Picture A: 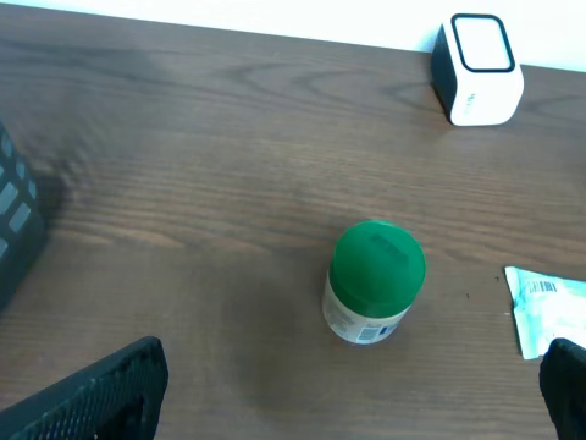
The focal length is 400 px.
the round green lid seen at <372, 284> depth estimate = 26.4 cm.
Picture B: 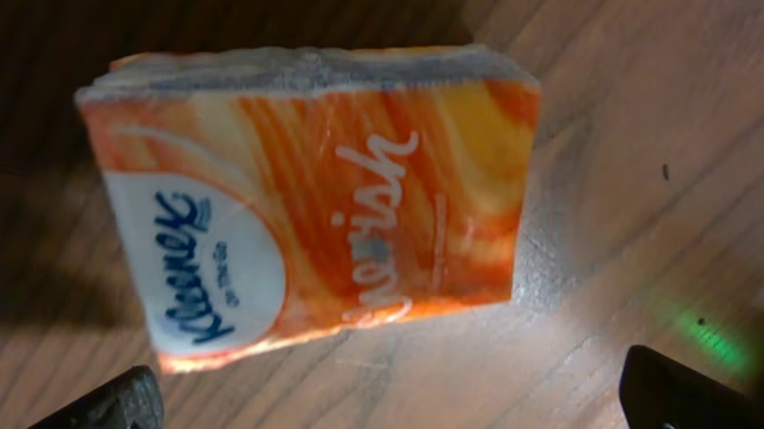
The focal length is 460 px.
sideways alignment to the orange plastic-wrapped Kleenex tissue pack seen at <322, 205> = Left 0.9 cm.
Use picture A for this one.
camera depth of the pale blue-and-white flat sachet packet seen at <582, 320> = 34.1 cm.
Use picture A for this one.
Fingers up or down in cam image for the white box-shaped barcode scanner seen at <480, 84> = Up.
